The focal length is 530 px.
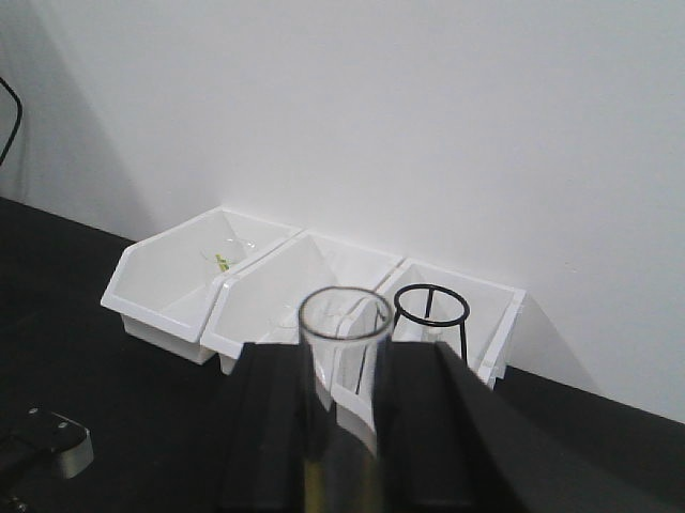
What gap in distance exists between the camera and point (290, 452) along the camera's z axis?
0.269 ft

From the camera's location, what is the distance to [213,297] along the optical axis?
2.068 feet

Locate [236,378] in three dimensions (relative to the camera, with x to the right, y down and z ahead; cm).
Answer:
(-2.0, 2.7, 10.3)

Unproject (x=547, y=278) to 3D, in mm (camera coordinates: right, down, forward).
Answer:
(252, 46, 650)

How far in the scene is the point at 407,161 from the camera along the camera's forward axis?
0.684m

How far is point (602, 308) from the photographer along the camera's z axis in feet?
2.074

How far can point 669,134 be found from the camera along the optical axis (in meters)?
0.544

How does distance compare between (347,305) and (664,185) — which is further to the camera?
(664,185)

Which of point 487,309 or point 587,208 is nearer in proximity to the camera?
point 587,208

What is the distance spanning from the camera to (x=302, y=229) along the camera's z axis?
0.796m

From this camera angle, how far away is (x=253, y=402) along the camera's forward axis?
0.312 feet

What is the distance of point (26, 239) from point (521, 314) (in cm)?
85.7

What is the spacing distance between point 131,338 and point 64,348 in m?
0.079

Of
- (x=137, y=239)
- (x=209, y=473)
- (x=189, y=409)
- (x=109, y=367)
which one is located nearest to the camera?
(x=209, y=473)

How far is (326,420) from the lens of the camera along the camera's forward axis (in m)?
0.102

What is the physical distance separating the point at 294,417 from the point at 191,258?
0.734 m

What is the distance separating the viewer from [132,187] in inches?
37.06

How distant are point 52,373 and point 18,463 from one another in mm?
342

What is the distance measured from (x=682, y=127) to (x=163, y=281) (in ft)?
2.147

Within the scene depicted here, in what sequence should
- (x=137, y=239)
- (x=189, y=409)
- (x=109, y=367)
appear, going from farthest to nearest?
(x=137, y=239)
(x=109, y=367)
(x=189, y=409)

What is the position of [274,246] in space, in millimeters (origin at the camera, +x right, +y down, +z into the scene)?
(-93, 8, 739)
